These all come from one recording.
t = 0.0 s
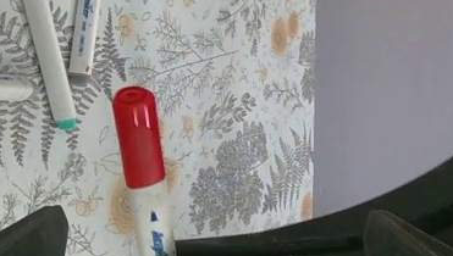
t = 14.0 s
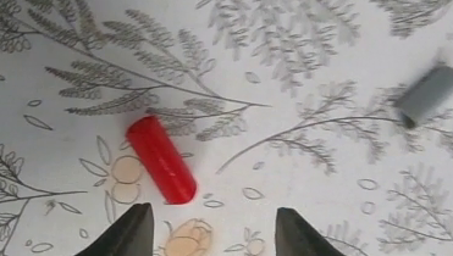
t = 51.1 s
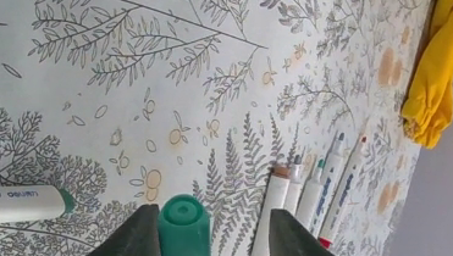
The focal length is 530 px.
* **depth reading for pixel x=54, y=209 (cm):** 19
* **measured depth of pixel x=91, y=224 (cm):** 23
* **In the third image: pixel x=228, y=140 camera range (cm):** 31
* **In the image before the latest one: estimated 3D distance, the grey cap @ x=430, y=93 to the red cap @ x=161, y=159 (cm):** 12
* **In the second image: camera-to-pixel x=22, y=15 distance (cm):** 15
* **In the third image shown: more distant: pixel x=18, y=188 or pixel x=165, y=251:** pixel x=18, y=188
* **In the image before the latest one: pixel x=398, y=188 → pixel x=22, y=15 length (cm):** 17
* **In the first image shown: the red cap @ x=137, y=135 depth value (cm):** 15
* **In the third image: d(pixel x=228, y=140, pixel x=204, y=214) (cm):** 18
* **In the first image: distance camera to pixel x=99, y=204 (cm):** 34
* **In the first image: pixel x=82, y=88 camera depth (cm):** 32
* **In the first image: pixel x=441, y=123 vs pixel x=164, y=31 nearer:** pixel x=164, y=31
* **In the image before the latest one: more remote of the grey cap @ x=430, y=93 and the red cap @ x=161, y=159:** grey cap
